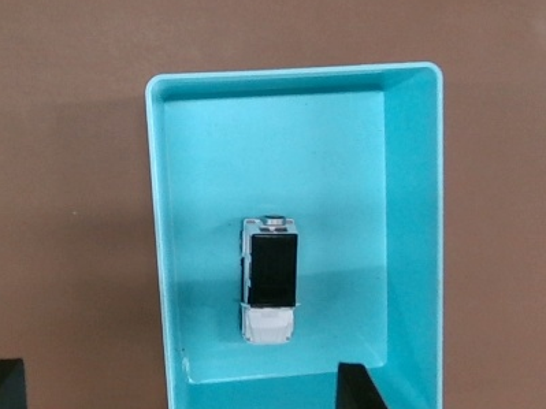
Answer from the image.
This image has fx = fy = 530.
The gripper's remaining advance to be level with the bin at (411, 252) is 328 millimeters.
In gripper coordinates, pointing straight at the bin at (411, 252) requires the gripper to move down.
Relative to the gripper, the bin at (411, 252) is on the right.
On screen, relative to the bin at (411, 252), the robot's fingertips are lower.
